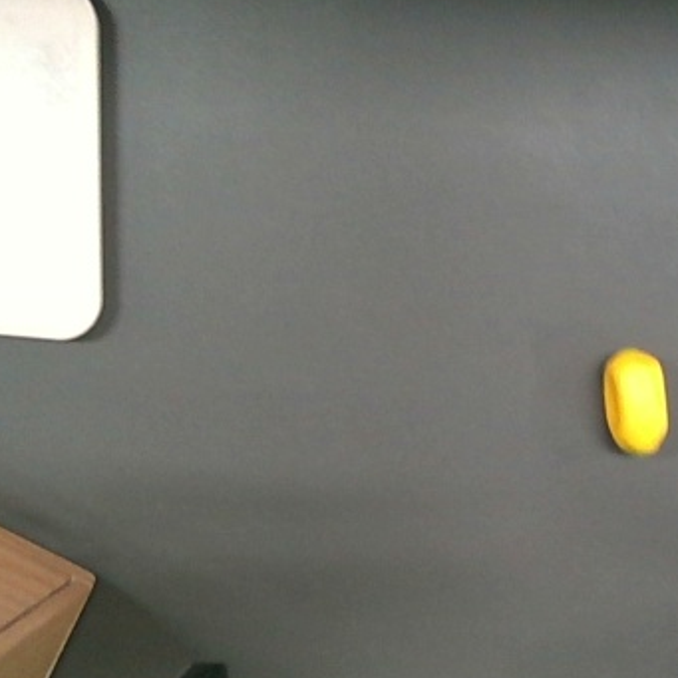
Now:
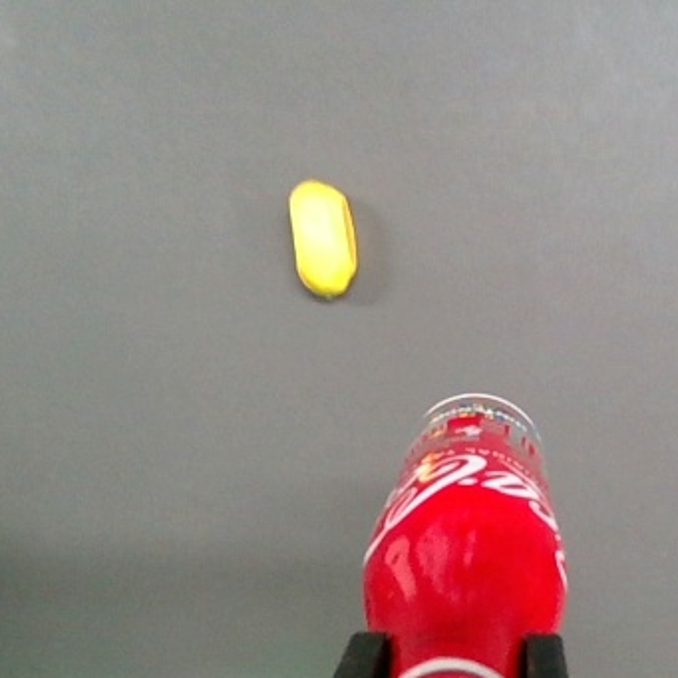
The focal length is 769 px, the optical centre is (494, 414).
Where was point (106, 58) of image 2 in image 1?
[423, 231]
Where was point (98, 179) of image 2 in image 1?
[411, 345]
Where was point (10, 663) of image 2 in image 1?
out of view
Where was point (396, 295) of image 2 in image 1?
out of view
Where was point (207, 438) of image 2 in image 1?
[508, 581]
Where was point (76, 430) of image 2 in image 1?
[383, 577]
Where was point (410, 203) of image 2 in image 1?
out of view
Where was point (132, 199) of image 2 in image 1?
[443, 363]
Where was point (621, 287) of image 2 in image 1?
out of view
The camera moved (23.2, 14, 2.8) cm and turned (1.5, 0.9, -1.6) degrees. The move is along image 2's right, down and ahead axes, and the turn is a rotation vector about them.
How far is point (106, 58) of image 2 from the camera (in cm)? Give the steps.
In image 1: (423, 231)
Lens distortion: small
Without the rotation = (423, 231) rotated by (-1.5, -0.9, 1.6) degrees = (416, 250)
Shift in x = 416 − 106 = 310 px
Pixels from centre = 416 − 494 = -78 px
Depth = (focal length × move right − pixels from centre × move ahead) / shift = (769 × 23.2 − (-78) × 2.8) / 310 = (17840.8 − (-218.4)) / 310 = 18059.2 / 310 = 58.3 cm
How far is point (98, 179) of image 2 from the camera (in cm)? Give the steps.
In image 1: (411, 345)
Lens distortion: small
Without the rotation = (411, 345) rotated by (-1.5, -0.9, 1.6) degrees = (401, 363)
Shift in x = 401 − 98 = 303 px
Pixels from centre = 401 − 494 = -93 px
Depth = (focal length × move right − pixels from centre × move ahead) / shift = (769 × 23.2 − (-93) × 2.8) / 303 = (17840.8 − (-260.4)) / 303 = 18101.2 / 303 = 59.7 cm
